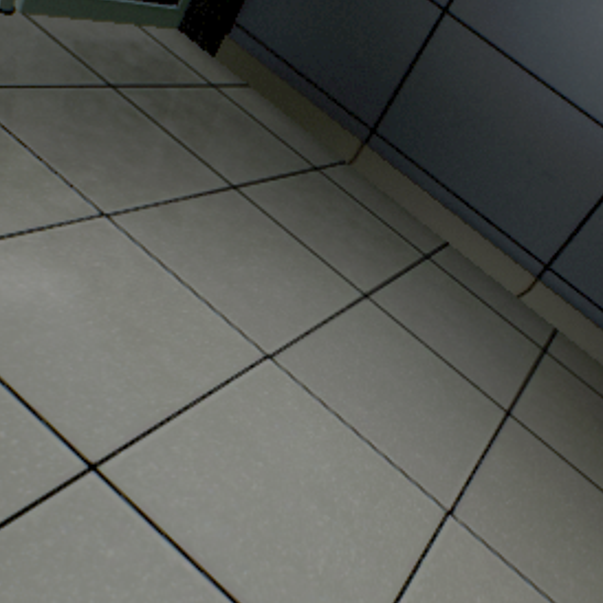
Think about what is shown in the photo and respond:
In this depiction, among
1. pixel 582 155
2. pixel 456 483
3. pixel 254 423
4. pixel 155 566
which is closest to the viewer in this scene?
pixel 155 566

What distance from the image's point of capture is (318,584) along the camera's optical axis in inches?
45.2

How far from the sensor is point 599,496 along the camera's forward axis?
1.73 meters

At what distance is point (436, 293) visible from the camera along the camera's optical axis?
2183 mm

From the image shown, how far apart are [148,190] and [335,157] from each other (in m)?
1.01

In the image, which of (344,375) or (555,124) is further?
(555,124)

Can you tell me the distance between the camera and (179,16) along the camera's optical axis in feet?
9.30

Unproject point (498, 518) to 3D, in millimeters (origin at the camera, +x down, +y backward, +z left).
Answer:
(467, -1482, -431)

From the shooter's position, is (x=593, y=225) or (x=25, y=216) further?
(x=593, y=225)

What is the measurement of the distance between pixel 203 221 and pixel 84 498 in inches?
35.9

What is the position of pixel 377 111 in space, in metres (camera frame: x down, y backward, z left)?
(-0.71, -2.58, -0.29)

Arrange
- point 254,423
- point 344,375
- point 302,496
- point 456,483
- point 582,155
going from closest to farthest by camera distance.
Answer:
point 302,496, point 254,423, point 456,483, point 344,375, point 582,155

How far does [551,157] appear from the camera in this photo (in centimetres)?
231

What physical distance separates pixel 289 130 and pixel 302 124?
12cm

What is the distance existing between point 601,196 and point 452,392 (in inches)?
38.6

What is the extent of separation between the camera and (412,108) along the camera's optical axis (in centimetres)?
251

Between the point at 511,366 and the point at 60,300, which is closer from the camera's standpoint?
the point at 60,300

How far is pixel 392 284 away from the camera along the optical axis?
2082 mm

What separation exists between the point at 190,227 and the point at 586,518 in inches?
47.3

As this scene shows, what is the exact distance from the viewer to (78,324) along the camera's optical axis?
4.45 feet

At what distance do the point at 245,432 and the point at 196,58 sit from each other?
72.8 inches

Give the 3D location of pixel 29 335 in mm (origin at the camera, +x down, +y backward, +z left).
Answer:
(57, -1282, 457)

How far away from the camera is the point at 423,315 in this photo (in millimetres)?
2027
